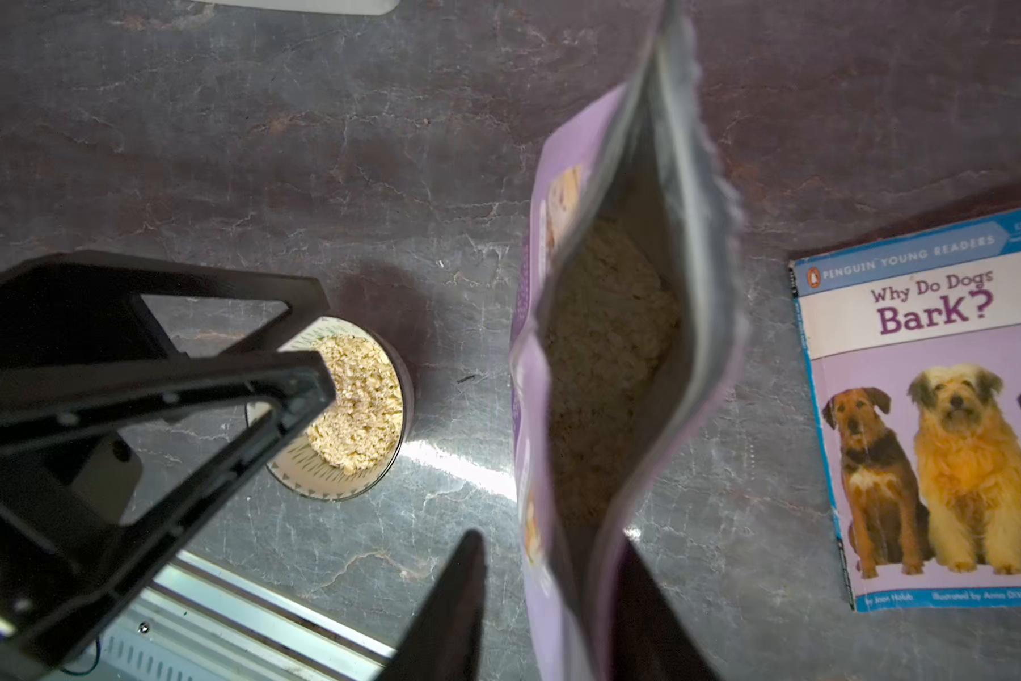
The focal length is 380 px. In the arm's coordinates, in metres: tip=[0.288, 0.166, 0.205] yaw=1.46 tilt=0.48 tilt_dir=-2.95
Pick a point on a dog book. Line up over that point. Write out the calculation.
Dog book: at (943, 320)
Where the gripper would land: (579, 403)
Gap right in the picture ≈ 0.229 m
Gap up in the picture ≈ 0.060 m
Picture right, in the arm's axes = (cos(yaw), sin(yaw)) = (cos(1.46), sin(1.46)) = (0.111, 0.994)
Picture up, in the arm's axes = (-sin(yaw), cos(yaw)) = (-0.994, 0.111)
Move = gap right * picture right + gap up * picture up = 0.229 * (0.111, 0.994) + 0.060 * (-0.994, 0.111) = (-0.034, 0.234) m
New position = tip + move = (0.288, 0.166) + (-0.034, 0.234) = (0.254, 0.400) m
Distance to move = sqrt((-0.034)^2 + 0.234^2) = 0.236 m
Lined up to begin with (within 0.02 m)? 0.236 >= 0.02, so no
